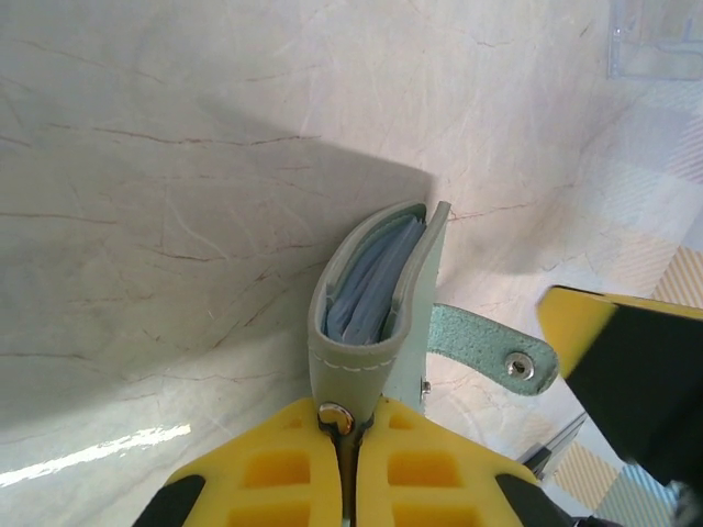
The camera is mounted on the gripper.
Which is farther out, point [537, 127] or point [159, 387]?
Point [537, 127]
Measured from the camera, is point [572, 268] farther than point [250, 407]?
Yes
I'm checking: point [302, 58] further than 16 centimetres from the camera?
No
